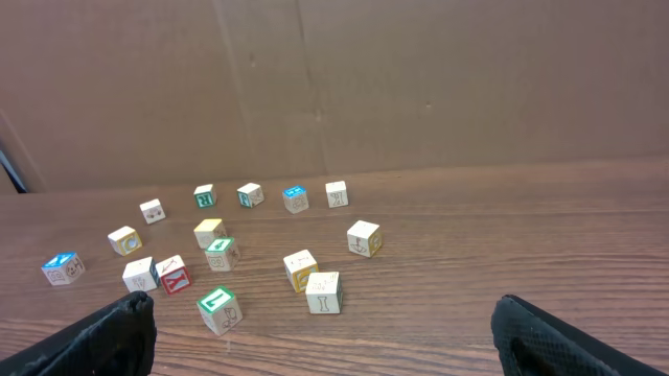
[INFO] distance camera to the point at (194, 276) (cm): 43
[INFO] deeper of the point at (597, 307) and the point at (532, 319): point at (597, 307)
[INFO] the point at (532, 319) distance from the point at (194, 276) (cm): 42
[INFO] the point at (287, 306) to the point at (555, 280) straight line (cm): 27
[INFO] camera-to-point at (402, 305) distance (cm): 33
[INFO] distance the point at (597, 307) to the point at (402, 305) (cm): 17
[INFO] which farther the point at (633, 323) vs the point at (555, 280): point at (555, 280)
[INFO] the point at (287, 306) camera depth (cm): 36
